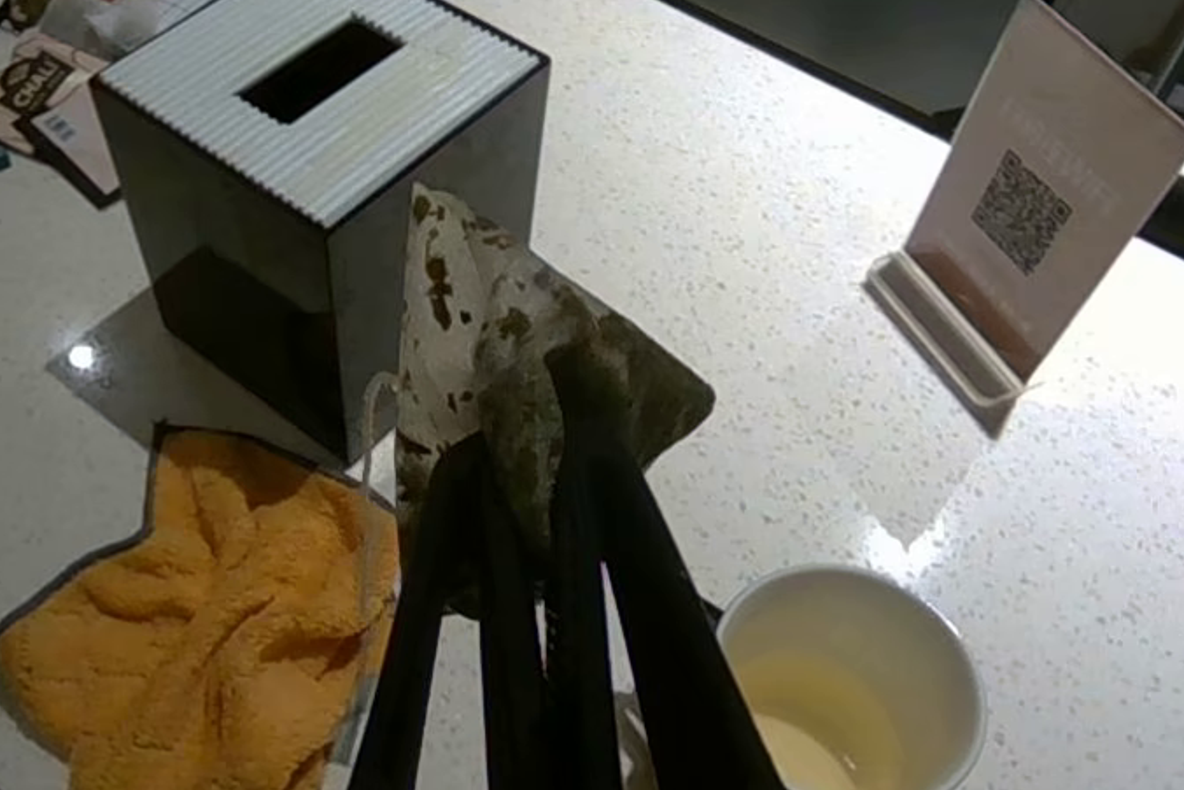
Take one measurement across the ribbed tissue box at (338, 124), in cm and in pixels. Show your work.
Real size ≈ 20.2 cm
Edges: (174, 334), (436, 0)
Size in pixels = √((436 − 174)² + (334 − 0)²) = 424 px
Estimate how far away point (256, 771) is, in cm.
42.0
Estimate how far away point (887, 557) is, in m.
0.513
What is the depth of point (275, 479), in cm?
52.7
